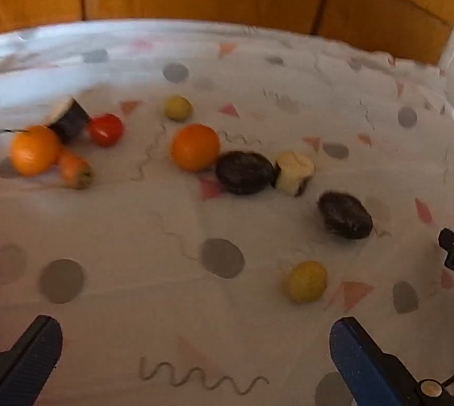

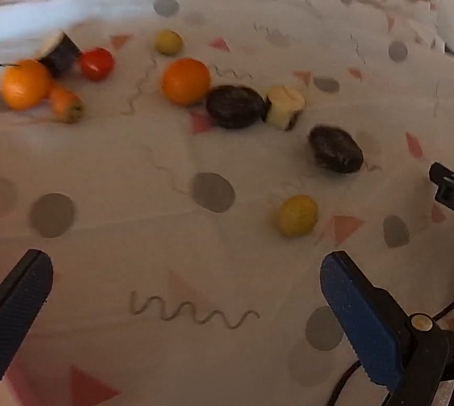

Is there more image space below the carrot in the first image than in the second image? no
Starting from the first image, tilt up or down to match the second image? down
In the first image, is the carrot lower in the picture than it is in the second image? yes
